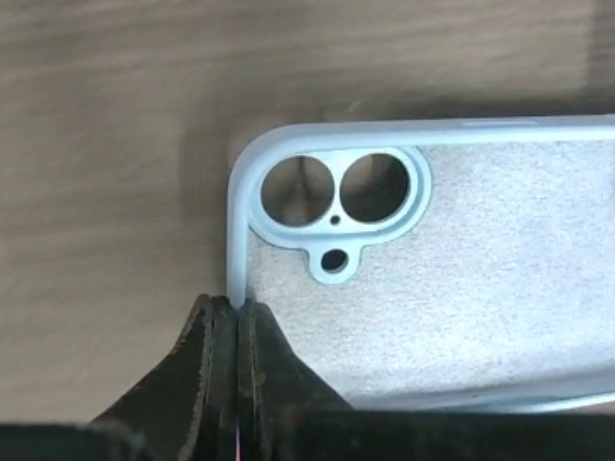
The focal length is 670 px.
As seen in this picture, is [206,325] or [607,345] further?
[607,345]

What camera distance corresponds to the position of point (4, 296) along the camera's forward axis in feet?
0.517

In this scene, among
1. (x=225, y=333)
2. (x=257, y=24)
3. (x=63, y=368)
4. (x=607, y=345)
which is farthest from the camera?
(x=607, y=345)

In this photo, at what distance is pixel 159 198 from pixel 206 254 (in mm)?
19

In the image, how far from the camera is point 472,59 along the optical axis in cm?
15.5

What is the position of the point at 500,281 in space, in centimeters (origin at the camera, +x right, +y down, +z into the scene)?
(4.9, 1.3, 17.2)

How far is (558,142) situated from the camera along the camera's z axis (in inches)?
6.34

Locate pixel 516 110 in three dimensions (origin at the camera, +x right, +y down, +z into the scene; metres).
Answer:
(0.049, -0.028, 0.162)

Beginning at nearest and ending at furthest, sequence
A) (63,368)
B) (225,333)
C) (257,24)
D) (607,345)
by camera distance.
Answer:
(225,333), (257,24), (63,368), (607,345)

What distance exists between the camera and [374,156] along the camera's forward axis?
0.156 m

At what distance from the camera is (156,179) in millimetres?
153

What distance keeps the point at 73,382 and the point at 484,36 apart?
13.3cm

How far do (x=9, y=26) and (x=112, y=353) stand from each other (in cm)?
8.4

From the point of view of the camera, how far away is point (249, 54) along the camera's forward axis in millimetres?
146

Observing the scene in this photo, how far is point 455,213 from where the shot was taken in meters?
0.162

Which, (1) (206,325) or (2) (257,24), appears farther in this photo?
(2) (257,24)

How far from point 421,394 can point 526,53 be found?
0.090 metres

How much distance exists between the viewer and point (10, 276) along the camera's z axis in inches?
6.14

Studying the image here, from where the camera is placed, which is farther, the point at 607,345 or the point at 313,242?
the point at 607,345

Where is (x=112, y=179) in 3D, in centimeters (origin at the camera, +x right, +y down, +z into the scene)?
(-4.5, -1.2, 15.1)

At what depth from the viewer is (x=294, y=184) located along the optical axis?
0.515ft

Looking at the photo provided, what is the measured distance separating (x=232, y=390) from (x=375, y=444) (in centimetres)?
6.3

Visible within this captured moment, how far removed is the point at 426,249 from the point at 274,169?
42 millimetres
